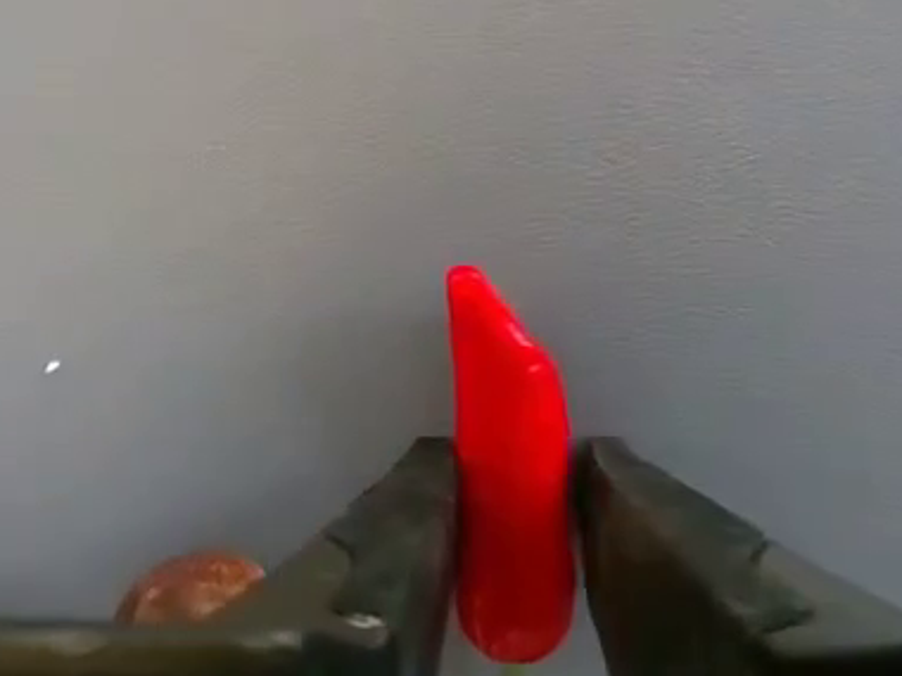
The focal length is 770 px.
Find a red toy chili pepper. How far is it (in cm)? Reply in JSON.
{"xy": [511, 416], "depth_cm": 9.3}
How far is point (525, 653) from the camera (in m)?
0.099
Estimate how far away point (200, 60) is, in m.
0.096
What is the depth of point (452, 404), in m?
0.108
